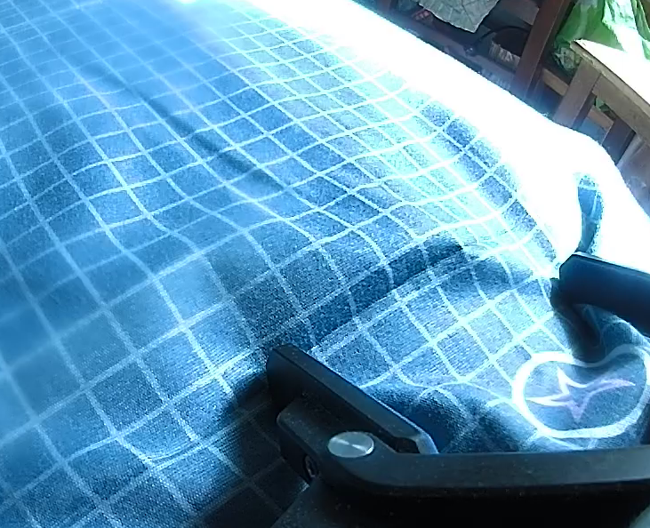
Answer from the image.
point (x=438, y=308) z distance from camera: 0.141 metres
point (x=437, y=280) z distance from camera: 0.146 metres
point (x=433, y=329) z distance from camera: 0.137 metres
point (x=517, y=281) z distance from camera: 0.151 metres
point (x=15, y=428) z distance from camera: 0.096 metres
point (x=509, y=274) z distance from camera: 0.151 metres
